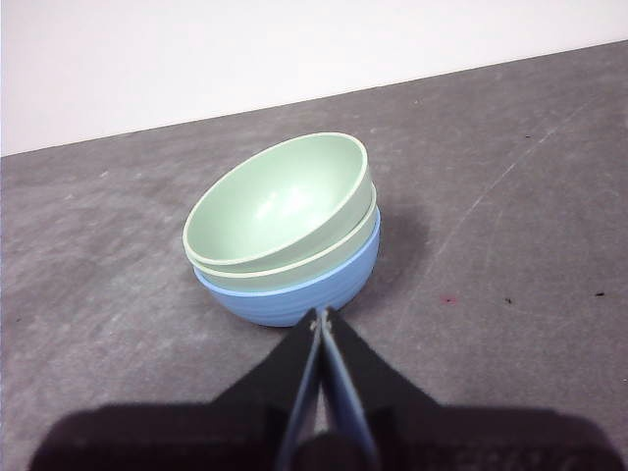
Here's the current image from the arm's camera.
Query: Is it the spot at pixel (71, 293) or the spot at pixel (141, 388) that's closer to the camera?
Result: The spot at pixel (141, 388)
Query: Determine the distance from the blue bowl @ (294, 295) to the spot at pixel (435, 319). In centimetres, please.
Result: 9.5 cm
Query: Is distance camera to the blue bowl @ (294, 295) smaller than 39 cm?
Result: Yes
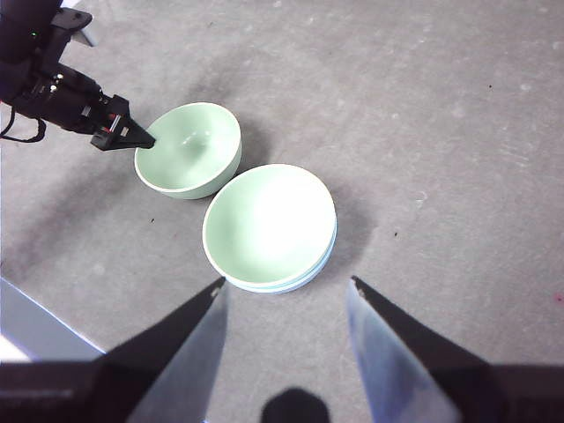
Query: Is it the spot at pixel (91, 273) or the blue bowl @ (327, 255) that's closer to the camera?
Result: The blue bowl @ (327, 255)
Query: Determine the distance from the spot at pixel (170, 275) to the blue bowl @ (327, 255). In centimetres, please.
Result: 19.8 cm
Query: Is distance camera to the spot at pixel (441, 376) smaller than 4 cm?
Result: No
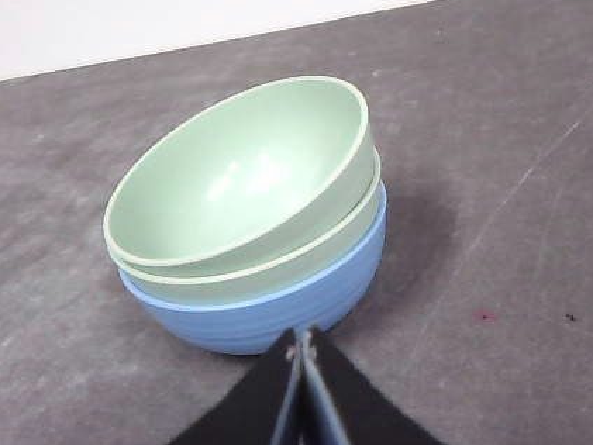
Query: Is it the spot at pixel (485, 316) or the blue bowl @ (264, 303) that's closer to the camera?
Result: The blue bowl @ (264, 303)
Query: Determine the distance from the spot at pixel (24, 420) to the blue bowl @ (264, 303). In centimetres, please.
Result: 14.6 cm
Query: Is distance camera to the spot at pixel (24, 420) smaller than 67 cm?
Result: Yes
